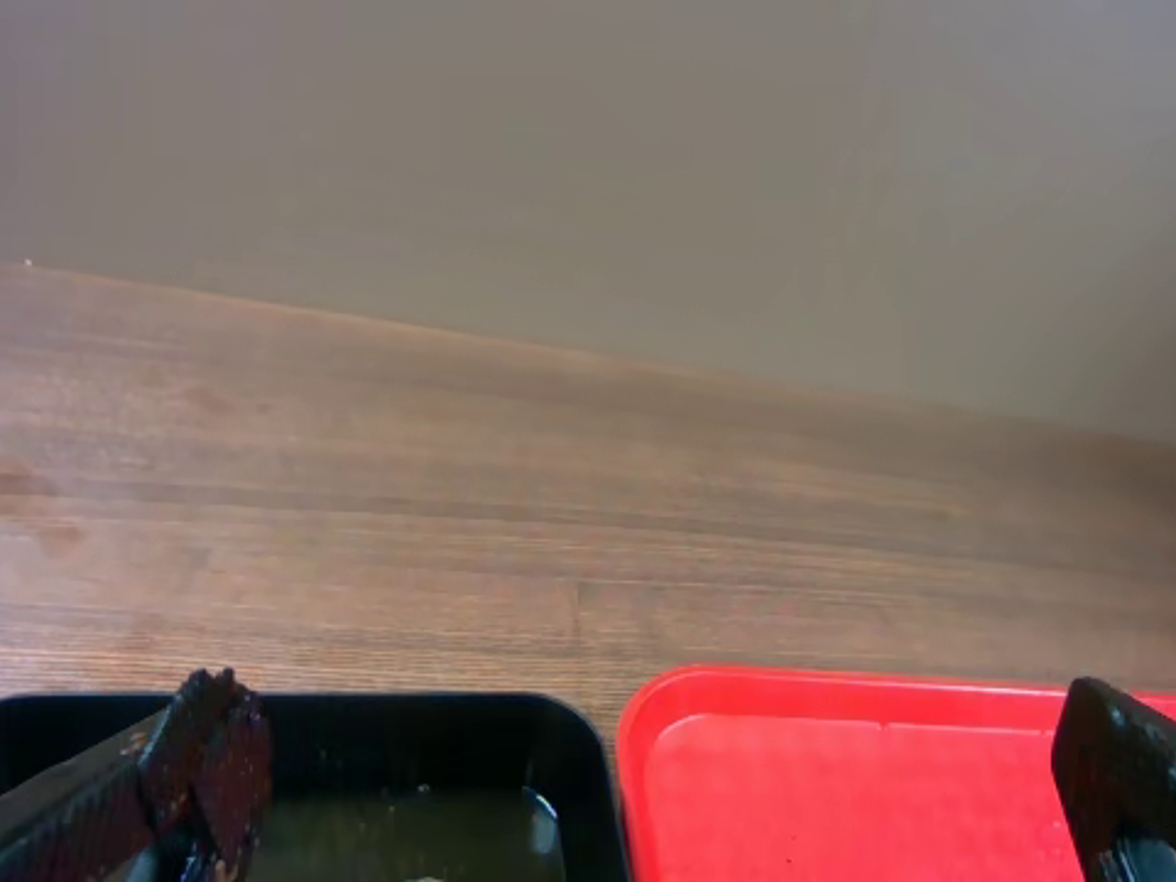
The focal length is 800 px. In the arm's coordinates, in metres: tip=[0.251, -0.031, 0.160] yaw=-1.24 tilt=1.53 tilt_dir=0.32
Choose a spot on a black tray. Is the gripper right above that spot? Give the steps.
Black tray: pixel (405, 758)
Spot straight below the gripper: below the picture
Error right in the picture ~ -0.045 m
Error up in the picture ~ 0.111 m
Picture right, in the arm's axes = (cos(yaw), sin(yaw)) = (cos(-1.24), sin(-1.24)) = (0.325, -0.946)
Picture up, in the arm's axes = (-sin(yaw), cos(yaw)) = (0.946, 0.325)
Move = error right * picture right + error up * picture up = -0.045 * (0.325, -0.946) + 0.111 * (0.946, 0.325) = (0.090, 0.079) m
Goal = tip + move = (0.251, -0.031) + (0.090, 0.079) = (0.341, 0.048) m
Length of the move = sqrt(0.090**2 + 0.079**2) = 0.120 m
Lined up (within 0.02 m)? 0.120 >= 0.02, so no
